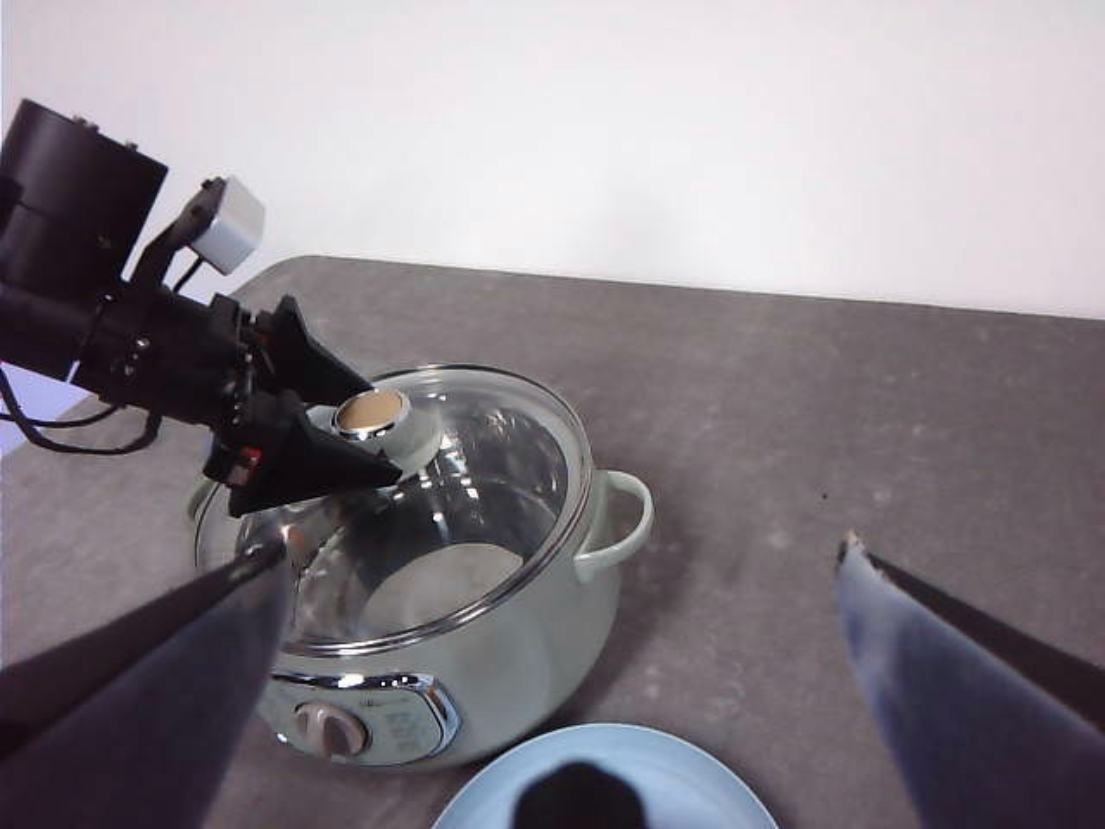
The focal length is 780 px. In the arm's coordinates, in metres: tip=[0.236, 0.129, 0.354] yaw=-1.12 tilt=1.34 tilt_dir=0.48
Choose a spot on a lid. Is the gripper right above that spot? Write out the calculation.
Lid: at (468, 501)
Going straight down, the gripper lands: below the picture
Offset right in the picture ≈ -0.099 m
Offset up in the picture ≈ 0.335 m
Picture right, in the arm's axes = (cos(yaw), sin(yaw)) = (cos(-1.12), sin(-1.12)) = (0.436, -0.900)
Picture up, in the arm's axes = (-sin(yaw), cos(yaw)) = (0.900, 0.436)
Move = offset right × picture right + offset up × picture up = -0.099 × (0.436, -0.900) + 0.335 × (0.900, 0.436) = (0.258, 0.235) m
Goal = tip + move = (0.236, 0.129) + (0.258, 0.235) = (0.494, 0.364) m
Length of the move = √(0.258² + 0.235²) = 0.349 m
Lined up (within 0.02 m)? 0.349 ≥ 0.02, so no
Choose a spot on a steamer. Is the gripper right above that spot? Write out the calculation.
Steamer: at (518, 650)
Going straight down, the gripper lands: below the picture
Offset right in the picture ≈ -0.049 m
Offset up in the picture ≈ 0.174 m
Picture right, in the arm's axes = (cos(yaw), sin(yaw)) = (cos(-1.12), sin(-1.12)) = (0.436, -0.900)
Picture up, in the arm's axes = (-sin(yaw), cos(yaw)) = (0.900, 0.436)
Move = offset right × picture right + offset up × picture up = -0.049 × (0.436, -0.900) + 0.174 × (0.900, 0.436) = (0.135, 0.120) m
Goal = tip + move = (0.236, 0.129) + (0.135, 0.120) = (0.371, 0.249) m
Length of the move = √(0.135² + 0.120²) = 0.181 m
Lined up (within 0.02 m)? 0.181 ≥ 0.02, so no
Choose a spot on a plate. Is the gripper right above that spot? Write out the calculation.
Plate: at (691, 778)
Going straight down, the gripper lands: below the picture
Offset right in the picture ≈ 0.038 m
Offset up in the picture ≈ 0.144 m
Picture right, in the arm's axes = (cos(yaw), sin(yaw)) = (cos(-1.12), sin(-1.12)) = (0.436, -0.900)
Picture up, in the arm's axes = (-sin(yaw), cos(yaw)) = (0.900, 0.436)
Move = offset right × picture right + offset up × picture up = 0.038 × (0.436, -0.900) + 0.144 × (0.900, 0.436) = (0.146, 0.029) m
Goal = tip + move = (0.236, 0.129) + (0.146, 0.029) = (0.382, 0.158) m
Length of the move = √(0.146² + 0.029²) = 0.149 m
Lined up (within 0.02 m)? 0.149 ≥ 0.02, so no
